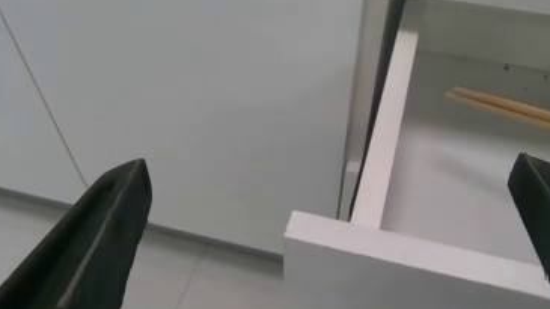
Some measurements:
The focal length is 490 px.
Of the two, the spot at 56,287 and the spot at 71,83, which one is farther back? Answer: The spot at 71,83.
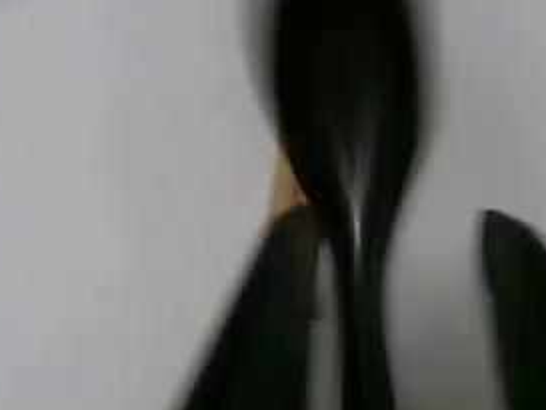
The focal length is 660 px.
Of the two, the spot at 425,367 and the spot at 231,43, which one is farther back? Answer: The spot at 231,43.
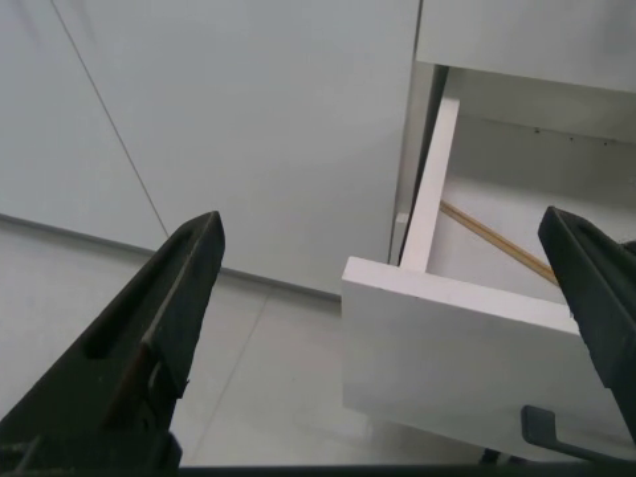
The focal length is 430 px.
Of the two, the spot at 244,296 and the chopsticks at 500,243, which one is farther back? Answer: The spot at 244,296.
